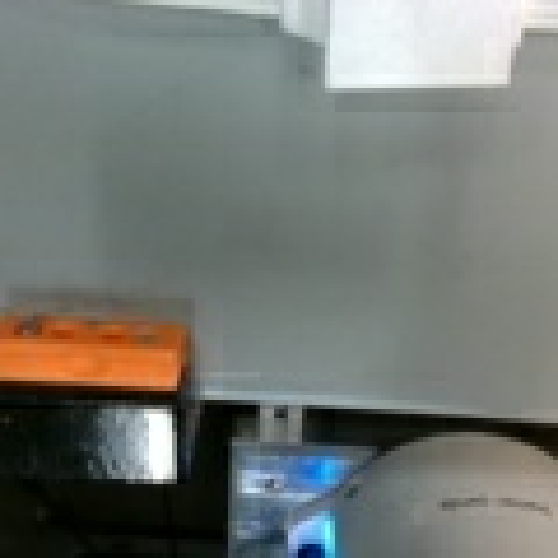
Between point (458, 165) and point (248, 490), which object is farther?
point (248, 490)

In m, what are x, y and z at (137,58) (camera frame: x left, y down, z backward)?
(0.043, -0.064, -0.187)

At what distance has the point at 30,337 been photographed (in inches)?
8.41

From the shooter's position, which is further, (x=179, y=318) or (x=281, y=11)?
(x=179, y=318)

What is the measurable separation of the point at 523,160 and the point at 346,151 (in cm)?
4.9

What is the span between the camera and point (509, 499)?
0.331 m

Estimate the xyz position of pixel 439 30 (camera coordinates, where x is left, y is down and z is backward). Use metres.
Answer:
(-0.031, -0.061, -0.159)

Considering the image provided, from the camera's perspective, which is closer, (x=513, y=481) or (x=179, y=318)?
(x=179, y=318)

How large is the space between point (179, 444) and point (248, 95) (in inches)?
4.30

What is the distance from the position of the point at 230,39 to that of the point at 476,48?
63mm

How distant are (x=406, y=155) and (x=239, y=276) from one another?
0.061 meters

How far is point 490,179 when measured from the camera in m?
0.199

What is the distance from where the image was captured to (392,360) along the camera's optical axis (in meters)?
0.225

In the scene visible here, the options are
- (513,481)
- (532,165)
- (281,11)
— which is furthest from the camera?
(513,481)

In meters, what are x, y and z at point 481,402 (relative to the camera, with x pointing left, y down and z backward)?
(-0.059, 0.033, -0.231)

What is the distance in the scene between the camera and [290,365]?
0.744 feet

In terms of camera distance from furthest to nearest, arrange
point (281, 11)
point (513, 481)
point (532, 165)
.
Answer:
point (513, 481) > point (532, 165) > point (281, 11)

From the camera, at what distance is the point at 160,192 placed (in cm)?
20.3

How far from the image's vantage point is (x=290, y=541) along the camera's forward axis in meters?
0.385

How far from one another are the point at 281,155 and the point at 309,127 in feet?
0.036

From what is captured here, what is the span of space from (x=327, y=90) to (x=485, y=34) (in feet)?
0.147

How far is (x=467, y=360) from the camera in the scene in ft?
0.737

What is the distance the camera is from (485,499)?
0.330 metres
